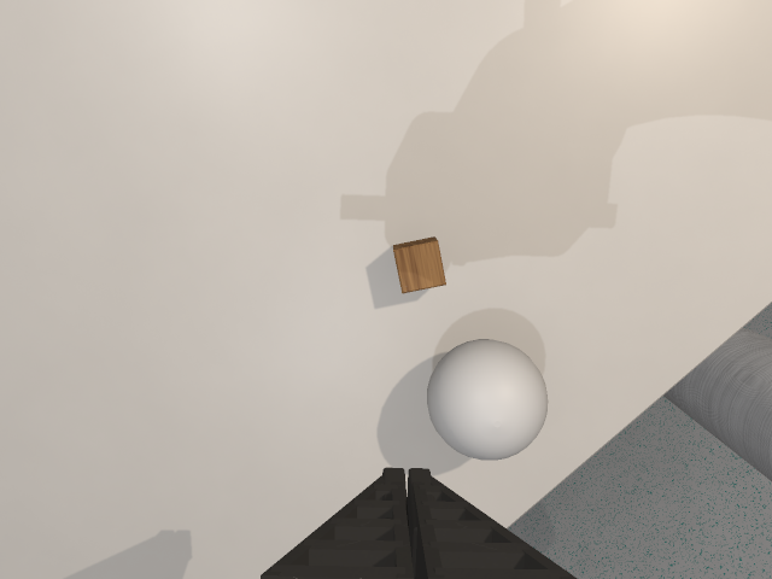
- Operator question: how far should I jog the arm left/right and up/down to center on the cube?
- 13 mm to the right, 47 mm up.
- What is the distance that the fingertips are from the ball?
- 116 mm.
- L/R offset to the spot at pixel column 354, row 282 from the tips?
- 24 mm to the left.
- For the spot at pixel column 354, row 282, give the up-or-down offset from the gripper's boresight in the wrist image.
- 32 mm up.
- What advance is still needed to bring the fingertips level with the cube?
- 146 mm.
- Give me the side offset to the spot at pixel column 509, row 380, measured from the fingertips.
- 58 mm to the right.
